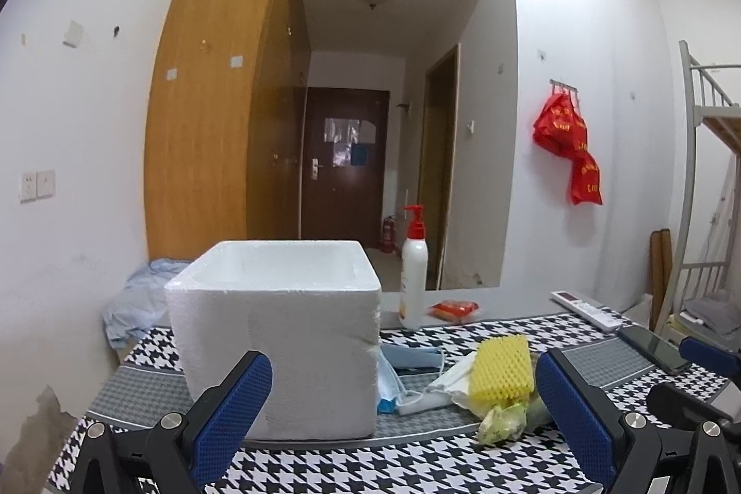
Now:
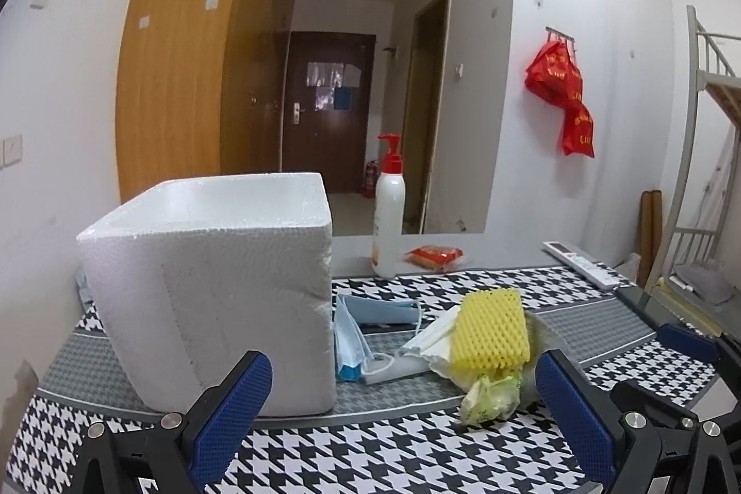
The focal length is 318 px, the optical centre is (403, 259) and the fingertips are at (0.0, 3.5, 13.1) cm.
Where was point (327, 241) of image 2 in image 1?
[378, 300]
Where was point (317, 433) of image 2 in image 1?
[361, 452]
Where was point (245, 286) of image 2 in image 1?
[315, 333]
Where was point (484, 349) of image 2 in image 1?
[497, 383]
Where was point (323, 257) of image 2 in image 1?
[374, 312]
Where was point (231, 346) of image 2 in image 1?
[298, 380]
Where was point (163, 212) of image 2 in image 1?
[225, 269]
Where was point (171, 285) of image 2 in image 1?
[254, 331]
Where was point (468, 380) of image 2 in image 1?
[484, 409]
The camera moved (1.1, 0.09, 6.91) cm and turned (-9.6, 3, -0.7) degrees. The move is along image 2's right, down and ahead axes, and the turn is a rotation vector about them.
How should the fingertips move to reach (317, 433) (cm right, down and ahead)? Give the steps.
In image 1: (361, 452)
Lens distortion: too large to triangulate
Depth by eye ≈ 21.6 cm
Right of the camera ≈ -6.7 cm
Down from the camera ≈ 13.7 cm
From the fingertips = (right, down, depth) - fingertips = (-6.7, 13.7, 21.6) - (0.0, 3.5, 13.1) = (-6.7, 10.2, 8.5) cm
If I closed now, would that point be between the fingertips? no
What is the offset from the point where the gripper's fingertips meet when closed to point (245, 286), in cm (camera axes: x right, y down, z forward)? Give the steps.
In image 1: (315, 333)
Lens distortion: too large to triangulate
Depth by eye ≈ 16.8 cm
Right of the camera ≈ -9.2 cm
Down from the camera ≈ 1.6 cm
From the fingertips = (right, down, depth) - fingertips = (-9.2, 1.6, 16.8) - (0.0, 3.5, 13.1) = (-9.2, -1.9, 3.7) cm
If I closed now, would that point be between the fingertips? no
